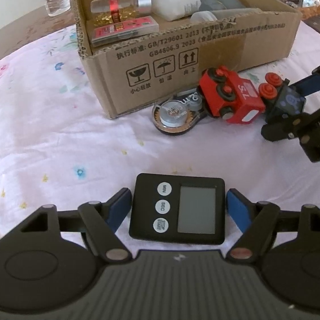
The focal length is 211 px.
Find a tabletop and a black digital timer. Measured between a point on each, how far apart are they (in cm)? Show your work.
Tabletop: pixel (40, 136), depth ≈ 18.5 cm
Black digital timer: pixel (176, 212), depth ≈ 13.6 cm
Difference across the image ≈ 15.2 cm
Depth difference = 18.5 - 13.6 = 4.9 cm
Total distance = √(difference across the image² + depth difference²) = √(15.2² + 4.9²) = 16.0 cm
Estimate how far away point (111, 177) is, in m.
0.17
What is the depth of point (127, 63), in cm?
15.3
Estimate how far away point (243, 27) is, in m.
0.17
